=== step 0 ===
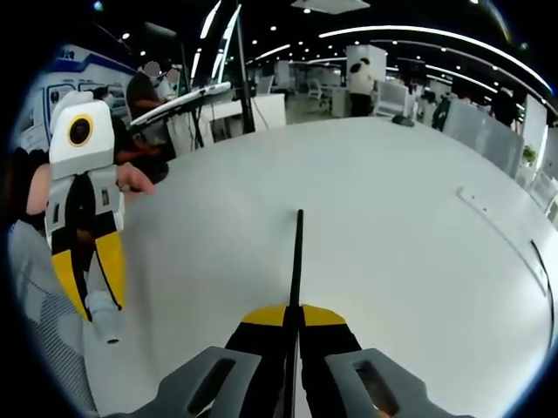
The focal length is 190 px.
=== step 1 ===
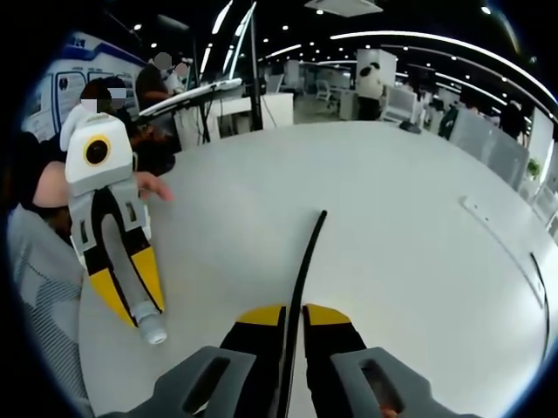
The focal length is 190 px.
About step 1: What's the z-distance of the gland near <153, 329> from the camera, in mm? Estimated at 92 millimeters.
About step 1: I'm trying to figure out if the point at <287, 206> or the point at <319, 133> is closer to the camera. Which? That's the point at <287, 206>.
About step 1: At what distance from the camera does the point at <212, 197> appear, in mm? Approximately 234 millimeters.
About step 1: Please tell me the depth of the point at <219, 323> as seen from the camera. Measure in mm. It's 114 millimeters away.
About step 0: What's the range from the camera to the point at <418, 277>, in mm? Approximately 128 millimeters.
